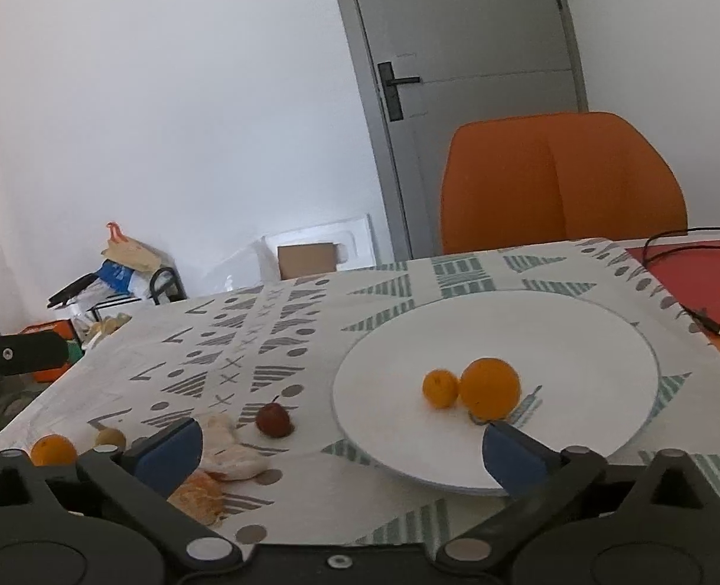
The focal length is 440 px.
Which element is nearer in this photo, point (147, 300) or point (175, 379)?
point (175, 379)

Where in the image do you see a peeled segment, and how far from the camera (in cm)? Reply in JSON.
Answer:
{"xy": [201, 495], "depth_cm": 23.3}

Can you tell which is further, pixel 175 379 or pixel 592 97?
pixel 592 97

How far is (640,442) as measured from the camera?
0.21 metres

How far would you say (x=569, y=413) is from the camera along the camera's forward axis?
0.25 m

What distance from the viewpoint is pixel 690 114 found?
829mm

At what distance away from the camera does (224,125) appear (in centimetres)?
170.1

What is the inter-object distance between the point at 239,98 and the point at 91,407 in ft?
5.21

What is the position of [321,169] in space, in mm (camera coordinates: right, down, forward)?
(-154, -497, 1736)

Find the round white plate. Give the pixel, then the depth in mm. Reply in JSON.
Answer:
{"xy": [593, 340], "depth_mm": 278}

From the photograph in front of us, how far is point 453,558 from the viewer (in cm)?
5.3

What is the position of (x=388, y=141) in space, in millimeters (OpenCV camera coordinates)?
(116, -590, 1654)

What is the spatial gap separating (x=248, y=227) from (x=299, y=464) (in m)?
1.70

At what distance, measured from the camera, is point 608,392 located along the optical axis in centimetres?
23.8

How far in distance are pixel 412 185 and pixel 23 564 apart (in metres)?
1.75

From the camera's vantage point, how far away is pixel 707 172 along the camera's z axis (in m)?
0.82

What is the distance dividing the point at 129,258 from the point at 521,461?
204.5 cm

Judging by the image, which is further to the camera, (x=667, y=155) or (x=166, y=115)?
(x=166, y=115)

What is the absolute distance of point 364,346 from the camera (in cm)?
32.0
